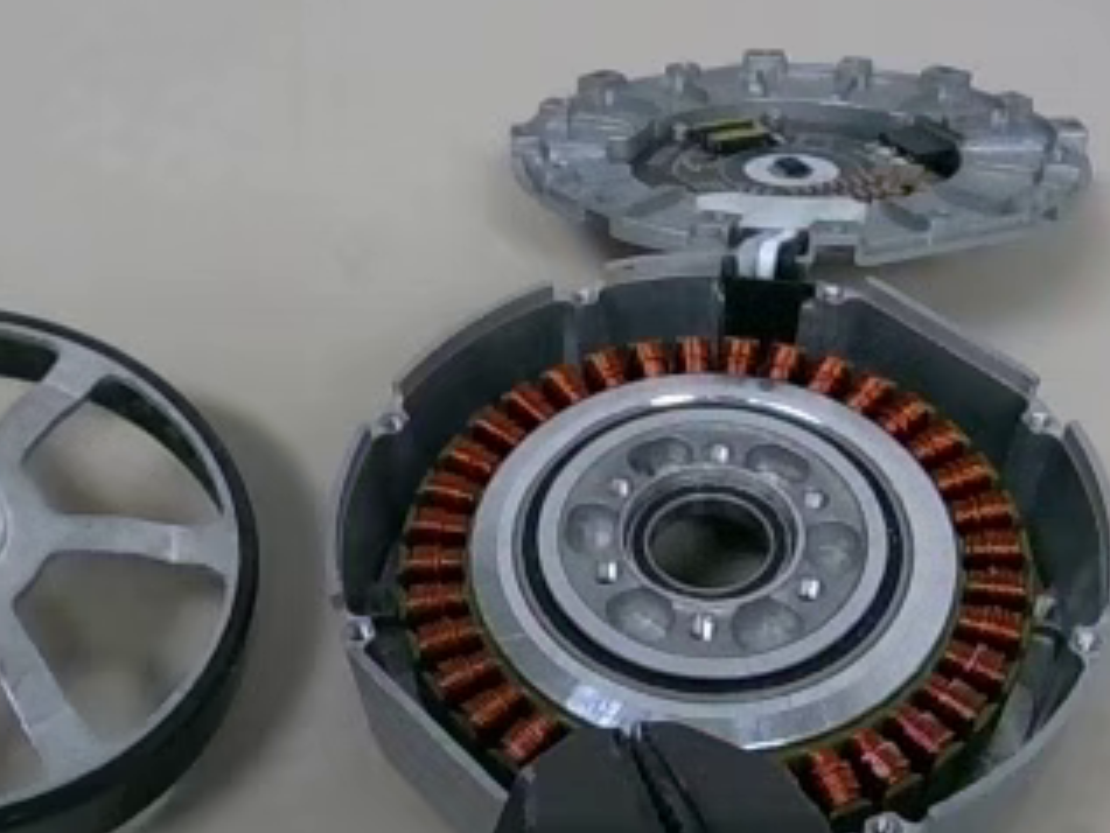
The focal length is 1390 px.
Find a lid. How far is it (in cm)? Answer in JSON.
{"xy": [859, 159], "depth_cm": 22.3}
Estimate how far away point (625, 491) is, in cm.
17.4
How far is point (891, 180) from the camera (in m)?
0.215
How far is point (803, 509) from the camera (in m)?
0.170
